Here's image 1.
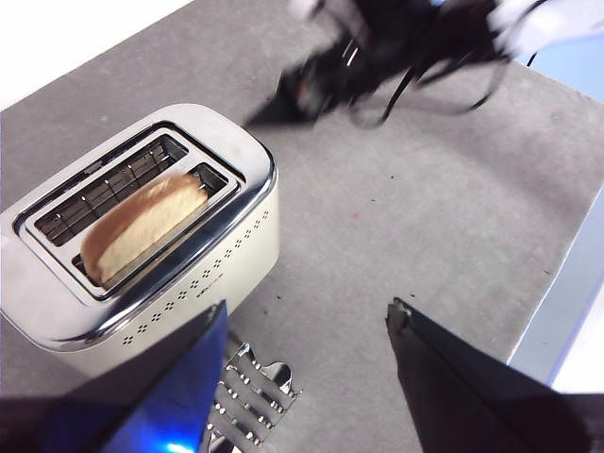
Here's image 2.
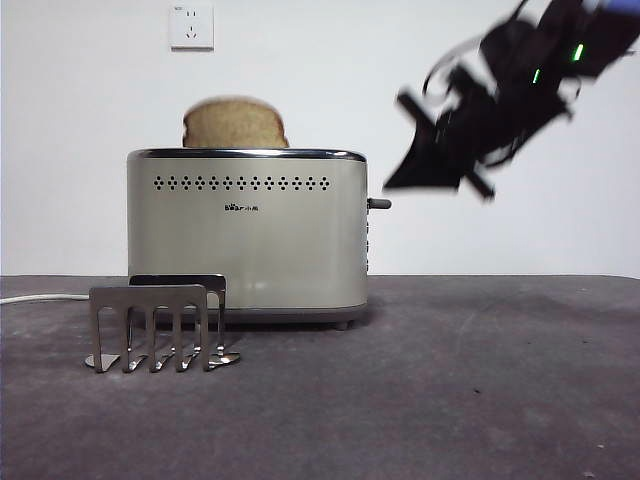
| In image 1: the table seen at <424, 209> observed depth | 60.7 centimeters |
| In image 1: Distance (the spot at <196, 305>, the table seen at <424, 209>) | 35.1 centimeters |
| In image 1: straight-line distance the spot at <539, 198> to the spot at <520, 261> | 11.6 centimeters |
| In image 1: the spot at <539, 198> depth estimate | 62.1 centimeters |
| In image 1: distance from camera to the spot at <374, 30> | 45.2 centimeters |
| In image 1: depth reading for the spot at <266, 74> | 73.5 centimeters |
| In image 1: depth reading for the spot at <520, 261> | 56.5 centimeters |
